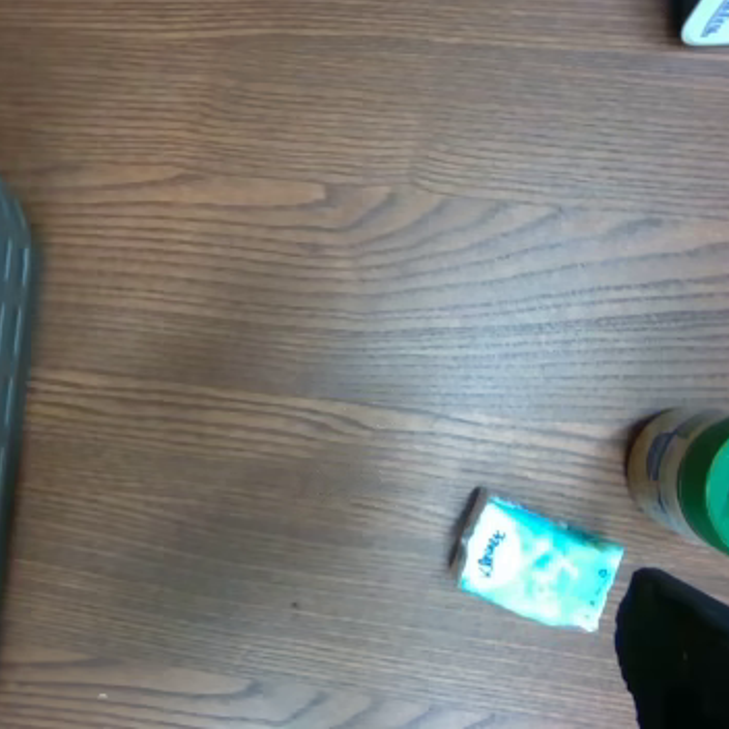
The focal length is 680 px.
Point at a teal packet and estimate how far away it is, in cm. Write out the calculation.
Pixel: (537, 566)
Edges: (463, 536), (605, 594)
Size in the image = sqrt((605 - 463)^2 + (594 - 536)^2) = 153 px
Physical size: about 7.5 cm
Depth = focal length * physical size / size in the image = 680 * 7.5 / 153 = 33.3 cm
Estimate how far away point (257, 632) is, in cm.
38.2
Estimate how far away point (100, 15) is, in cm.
40.0
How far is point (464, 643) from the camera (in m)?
0.37
